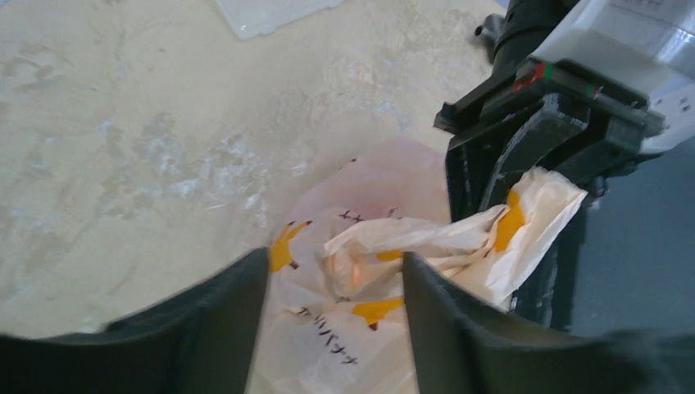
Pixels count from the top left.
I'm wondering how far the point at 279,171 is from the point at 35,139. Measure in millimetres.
Approximately 241 mm.
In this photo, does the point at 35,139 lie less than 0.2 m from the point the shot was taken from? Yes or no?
No.
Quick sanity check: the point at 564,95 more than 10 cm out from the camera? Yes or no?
Yes.
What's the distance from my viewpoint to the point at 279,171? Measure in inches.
Approximately 16.9 in.
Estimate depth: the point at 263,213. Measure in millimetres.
Approximately 409 mm.
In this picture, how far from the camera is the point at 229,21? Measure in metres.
Approximately 0.449 m.
